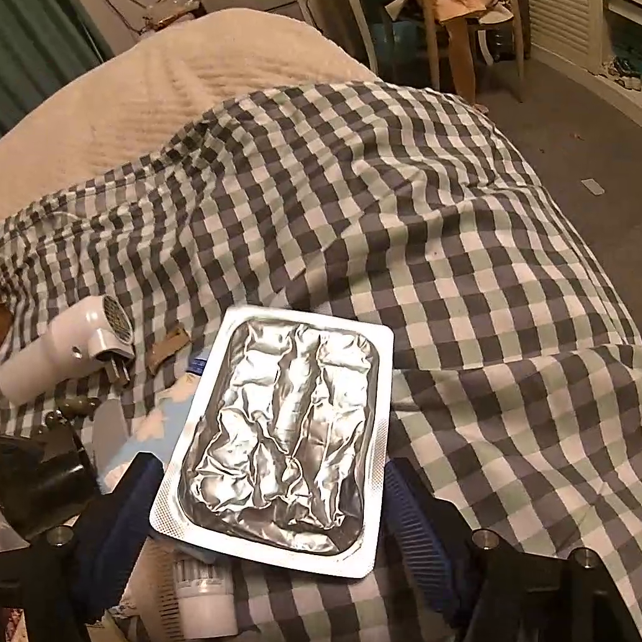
open gripper how much for the silver foil blister tray in cm?
6.7
Check which of the grey-and-white checked blanket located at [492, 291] and the silver foil blister tray is farther from the camera.
grey-and-white checked blanket
How far off is the grey-and-white checked blanket from the silver foil blister tray located at [284, 433] in cm?
10.7
